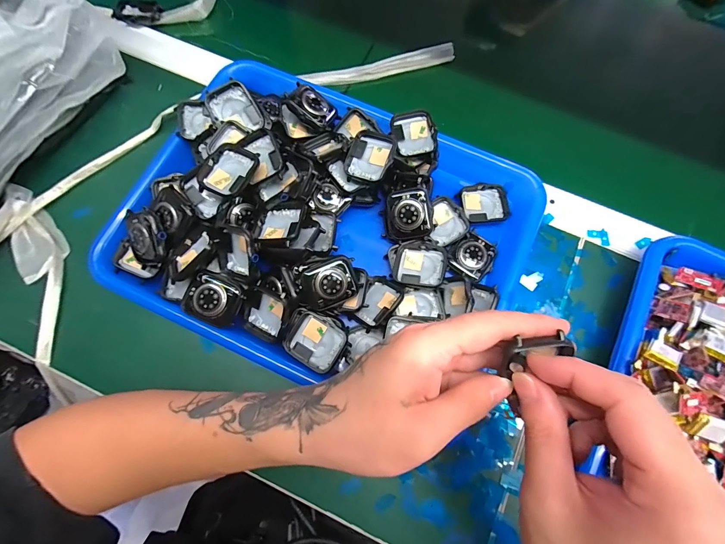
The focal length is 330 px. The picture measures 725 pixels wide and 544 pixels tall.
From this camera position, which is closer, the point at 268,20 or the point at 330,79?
the point at 330,79

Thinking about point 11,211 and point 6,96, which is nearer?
point 6,96

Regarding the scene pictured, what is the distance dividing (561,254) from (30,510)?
16.87 inches

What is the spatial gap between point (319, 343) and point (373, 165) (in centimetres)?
15.7

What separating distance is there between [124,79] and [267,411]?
14.46 inches

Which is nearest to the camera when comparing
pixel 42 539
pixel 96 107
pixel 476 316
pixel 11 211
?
pixel 476 316

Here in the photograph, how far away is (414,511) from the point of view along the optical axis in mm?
254

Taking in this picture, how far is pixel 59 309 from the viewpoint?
0.285 meters

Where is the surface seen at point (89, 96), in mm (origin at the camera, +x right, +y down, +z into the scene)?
(-267, -172, 326)

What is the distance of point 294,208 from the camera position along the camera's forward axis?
274mm

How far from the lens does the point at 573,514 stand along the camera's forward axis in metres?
0.141

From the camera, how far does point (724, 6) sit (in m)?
0.407

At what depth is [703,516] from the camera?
0.114 m

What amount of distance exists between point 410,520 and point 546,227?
27.7 cm

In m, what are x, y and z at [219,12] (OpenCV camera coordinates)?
(-0.172, -0.312, 0.400)

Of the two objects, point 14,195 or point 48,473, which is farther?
point 14,195

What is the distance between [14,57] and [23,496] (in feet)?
1.047

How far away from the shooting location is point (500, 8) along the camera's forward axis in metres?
0.710

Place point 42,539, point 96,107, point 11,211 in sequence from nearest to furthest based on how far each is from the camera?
point 42,539, point 11,211, point 96,107

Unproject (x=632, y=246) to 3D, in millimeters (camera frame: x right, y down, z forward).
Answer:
(252, -24, 310)

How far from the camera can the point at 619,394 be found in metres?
0.140

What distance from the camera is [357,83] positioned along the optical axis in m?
0.358

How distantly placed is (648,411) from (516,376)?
5.5 centimetres
